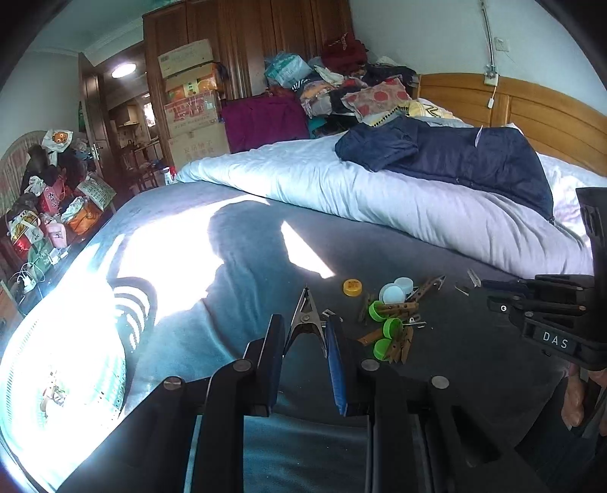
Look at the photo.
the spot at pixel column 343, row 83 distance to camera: 140 centimeters.
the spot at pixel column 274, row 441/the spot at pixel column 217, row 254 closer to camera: The spot at pixel column 274, row 441.
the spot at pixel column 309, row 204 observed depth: 64 centimeters.
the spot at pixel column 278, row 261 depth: 47 centimeters.
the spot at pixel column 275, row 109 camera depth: 145 centimeters.
